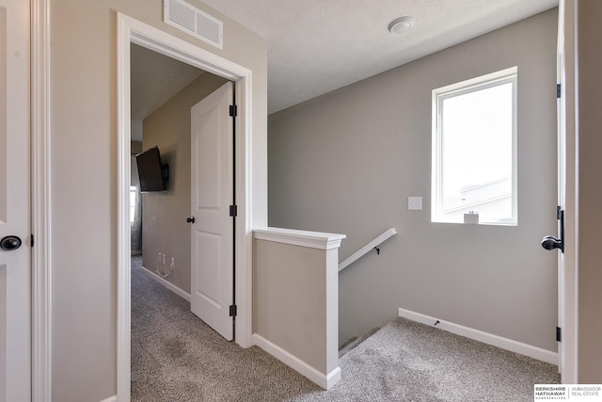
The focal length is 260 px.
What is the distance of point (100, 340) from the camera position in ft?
4.30

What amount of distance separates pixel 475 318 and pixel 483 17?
225 cm

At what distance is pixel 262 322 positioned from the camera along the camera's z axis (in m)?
1.97

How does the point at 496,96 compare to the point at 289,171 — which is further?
the point at 289,171

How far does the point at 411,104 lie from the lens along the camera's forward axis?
2.43m

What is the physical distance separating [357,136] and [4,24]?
8.52 ft

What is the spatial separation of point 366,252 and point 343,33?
2.03 meters

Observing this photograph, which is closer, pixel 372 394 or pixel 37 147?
pixel 37 147

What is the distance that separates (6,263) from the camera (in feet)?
3.63

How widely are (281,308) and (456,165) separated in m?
1.90

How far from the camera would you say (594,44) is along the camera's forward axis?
557 mm

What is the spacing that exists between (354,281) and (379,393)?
143 centimetres

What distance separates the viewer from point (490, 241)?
200 cm

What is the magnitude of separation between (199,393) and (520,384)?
192cm

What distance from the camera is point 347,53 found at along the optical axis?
229 cm

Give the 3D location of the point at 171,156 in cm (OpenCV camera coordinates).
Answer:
(-165, -56, 329)

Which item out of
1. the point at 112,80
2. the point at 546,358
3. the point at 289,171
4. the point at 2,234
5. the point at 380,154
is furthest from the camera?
the point at 289,171

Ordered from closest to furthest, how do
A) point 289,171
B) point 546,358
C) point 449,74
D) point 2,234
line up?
point 2,234 < point 546,358 < point 449,74 < point 289,171

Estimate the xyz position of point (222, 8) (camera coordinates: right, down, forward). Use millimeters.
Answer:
(-529, -1300, 1740)

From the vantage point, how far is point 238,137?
6.63 ft

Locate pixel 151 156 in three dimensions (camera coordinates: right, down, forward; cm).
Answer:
(-197, -58, 341)

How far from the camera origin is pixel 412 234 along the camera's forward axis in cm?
243

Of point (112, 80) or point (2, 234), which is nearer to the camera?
point (2, 234)
